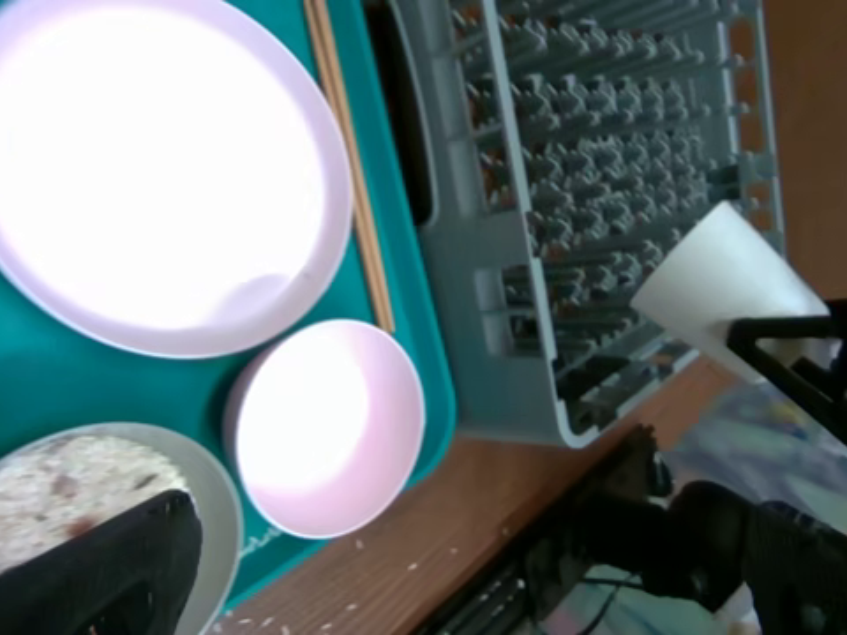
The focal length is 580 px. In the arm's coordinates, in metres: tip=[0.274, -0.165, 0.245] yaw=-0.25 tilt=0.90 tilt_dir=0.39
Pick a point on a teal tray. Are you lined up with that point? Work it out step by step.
Teal tray: at (36, 381)
Where the gripper would land if lowered straight down: (99, 397)
Gap right in the picture: about -0.024 m
Gap up in the picture: about 0.008 m
Picture right, in the arm's axes = (cos(yaw), sin(yaw)) = (cos(-0.25), sin(-0.25)) = (0.969, -0.247)
Picture up, in the arm's axes = (-sin(yaw), cos(yaw)) = (0.247, 0.969)
Move = gap right * picture right + gap up * picture up = -0.024 * (0.969, -0.247) + 0.008 * (0.247, 0.969) = (-0.021, 0.014) m
Target = tip + move = (0.274, -0.165) + (-0.021, 0.014) = (0.253, -0.151) m
Length of the move = sqrt((-0.021)^2 + 0.014^2) = 0.025 m
Lined up (within 0.02 m)? 0.025 >= 0.02, so no
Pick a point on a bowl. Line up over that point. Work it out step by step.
Bowl: at (325, 411)
Where the gripper would land if lowered straight down: (99, 397)
Gap right in the picture: about 0.121 m
Gap up in the picture: about -0.017 m
Picture right, in the arm's axes = (cos(yaw), sin(yaw)) = (cos(-0.25), sin(-0.25)) = (0.969, -0.247)
Picture up, in the arm's axes = (-sin(yaw), cos(yaw)) = (0.247, 0.969)
Move = gap right * picture right + gap up * picture up = 0.121 * (0.969, -0.247) + (-0.017) * (0.247, 0.969) = (0.113, -0.046) m
Target = tip + move = (0.274, -0.165) + (0.113, -0.046) = (0.387, -0.211) m
Length of the move = sqrt(0.113^2 + (-0.046)^2) = 0.122 m
Lined up already (within 0.02 m)? 0.122 >= 0.02, so no
